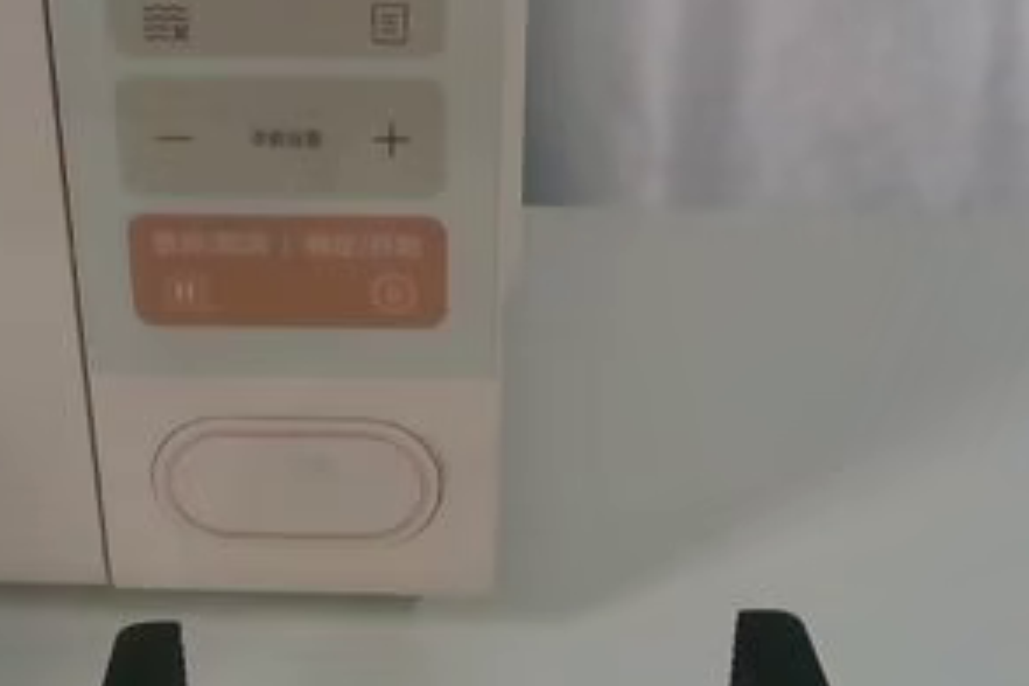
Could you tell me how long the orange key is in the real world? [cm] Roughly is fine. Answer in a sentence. I'd say 6 cm.
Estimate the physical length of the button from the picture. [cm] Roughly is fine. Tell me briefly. 6 cm.
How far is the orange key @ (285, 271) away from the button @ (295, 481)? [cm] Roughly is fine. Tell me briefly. Best guess: 5 cm.
